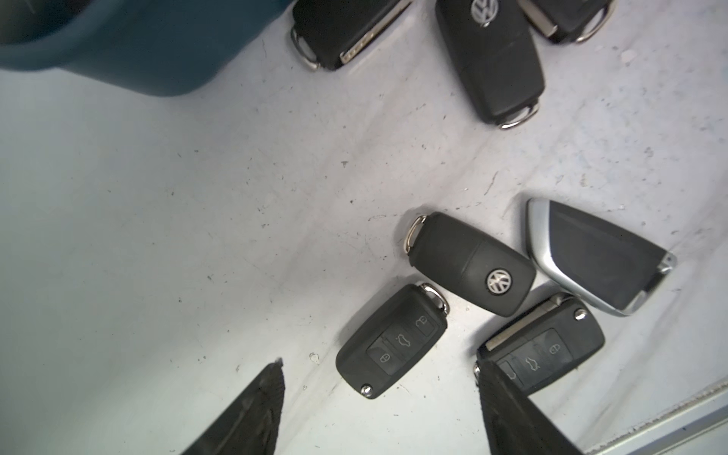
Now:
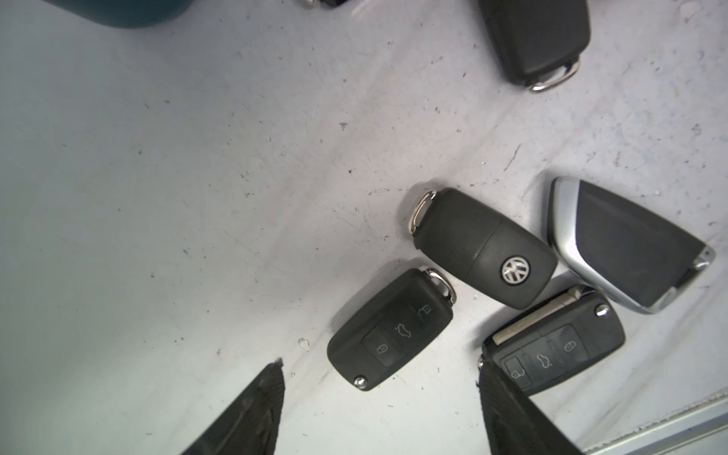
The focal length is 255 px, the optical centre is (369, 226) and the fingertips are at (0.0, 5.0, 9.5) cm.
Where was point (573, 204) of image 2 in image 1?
[546, 221]
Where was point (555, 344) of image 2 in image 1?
[541, 347]
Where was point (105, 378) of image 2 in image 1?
[133, 397]
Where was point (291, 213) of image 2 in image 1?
[301, 240]
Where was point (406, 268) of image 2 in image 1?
[403, 284]
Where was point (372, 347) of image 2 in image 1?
[375, 357]
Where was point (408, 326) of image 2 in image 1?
[407, 336]
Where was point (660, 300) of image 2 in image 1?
[632, 303]
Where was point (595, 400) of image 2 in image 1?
[588, 402]
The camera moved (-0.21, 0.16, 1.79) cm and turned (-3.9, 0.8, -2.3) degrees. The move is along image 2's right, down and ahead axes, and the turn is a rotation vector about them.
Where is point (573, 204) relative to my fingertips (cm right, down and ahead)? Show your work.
Match in image 1: (546, 221)
Lens distortion: small
With the camera's turn undone = (546, 221) rotated by (3.9, -0.8, 2.3) degrees = (542, 211)
Disparity in x = 542 - 573 = -31 px
Pixels from centre = 542 - 369 = 173 px
Depth = (focal length * move right - pixels from centre * move ahead) / disparity = (255 * (-0.21) - 173 * 1.79) / (-31) = (-53.55 - 309.67) / (-31) = -363.22 / (-31) = 11.7 cm
Right of the camera = (x - centre x) * depth / focal length = (573 - 369) * 11.7 / 255 = 9.4 cm
Down from the camera = (y - centre y) * depth / focal length = (204 - 226) * 11.7 / 255 = -1.0 cm
From the fingertips = (right, down, depth) - fingertips = (9.4, -1.0, 11.7) - (0.0, 5.0, 9.5) = (9.4, -6.0, 2.2) cm
Would closing now pinch that exact spot? no
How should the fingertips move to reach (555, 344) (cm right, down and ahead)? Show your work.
Match in image 1: (541, 347)
Lens distortion: small
With the camera's turn undone = (541, 347) rotated by (3.9, -0.8, 2.3) degrees = (526, 332)
Disparity in x = 526 - 555 = -29 px
Pixels from centre = 526 - 369 = 157 px
Depth = (focal length * move right - pixels from centre * move ahead) / disparity = (255 * (-0.21) - 157 * 1.79) / (-29) = (-53.55 - 281.03) / (-29) = -334.58 / (-29) = 11.5 cm
Right of the camera: about 8.4 cm
Down from the camera: about 5.0 cm
From the fingertips = (right, down, depth) - fingertips = (8.4, 5.0, 11.5) - (0.0, 5.0, 9.5) = (8.4, 0.0, 2.0) cm
Would closing now pinch that exact spot? no
